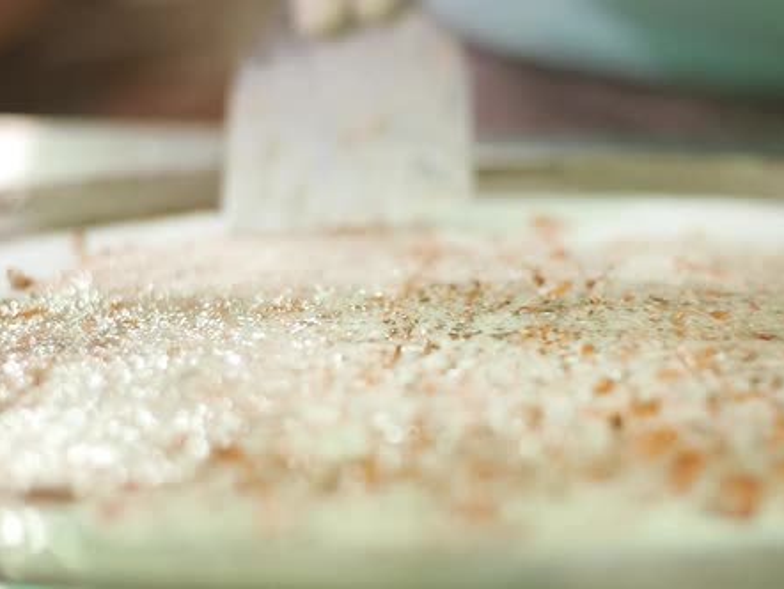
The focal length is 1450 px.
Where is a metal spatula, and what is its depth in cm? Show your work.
Pixel: (348, 128)
Edge pixels: (226, 171), (467, 87)
Span in pixels = sqrt((467 - 226)^2 + (171 - 87)^2) = 255 px
Actual span ≈ 9.3 cm
Distance = focal length * actual span / span in pixels = 1450 * 9.3 / 255 = 52.9 cm
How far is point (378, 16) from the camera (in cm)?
52.9
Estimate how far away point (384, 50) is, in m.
0.530
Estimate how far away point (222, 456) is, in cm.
34.1
